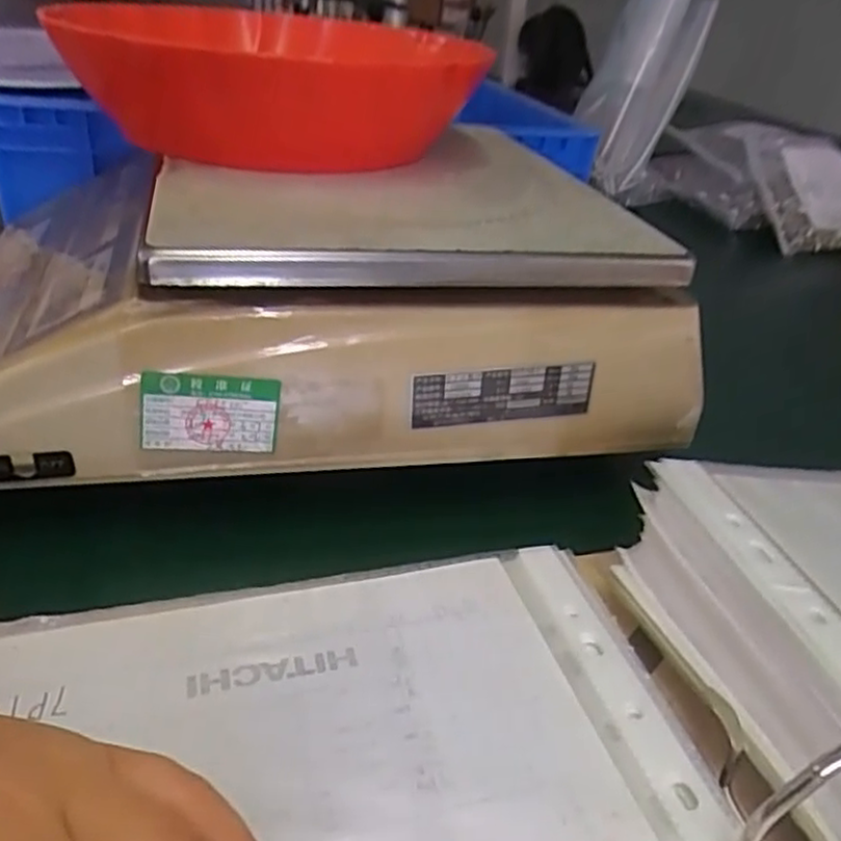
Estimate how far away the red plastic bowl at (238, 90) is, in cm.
37.5
